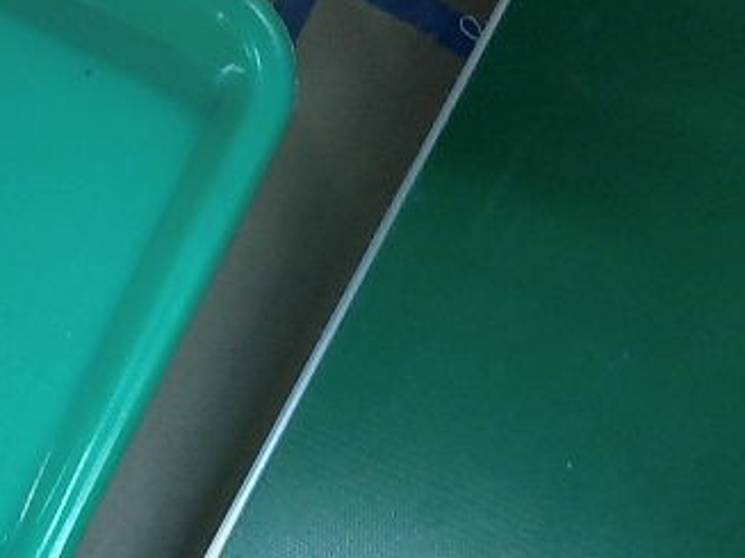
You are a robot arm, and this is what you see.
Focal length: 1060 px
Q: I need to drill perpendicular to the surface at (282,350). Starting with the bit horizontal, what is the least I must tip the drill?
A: 90°
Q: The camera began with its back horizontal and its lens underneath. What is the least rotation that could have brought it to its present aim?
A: 5°
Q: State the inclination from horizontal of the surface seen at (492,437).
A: 0°
